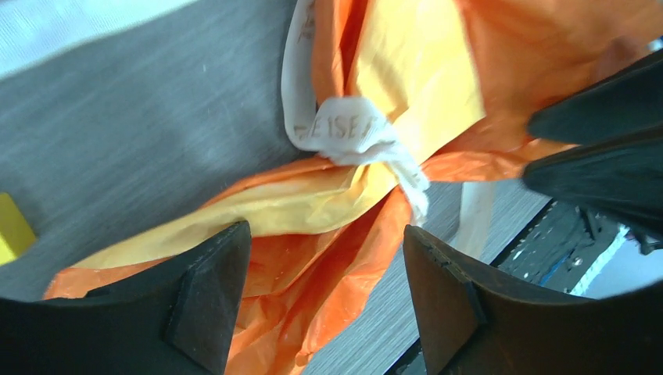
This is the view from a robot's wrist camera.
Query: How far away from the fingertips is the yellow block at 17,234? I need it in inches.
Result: ~5.1 in
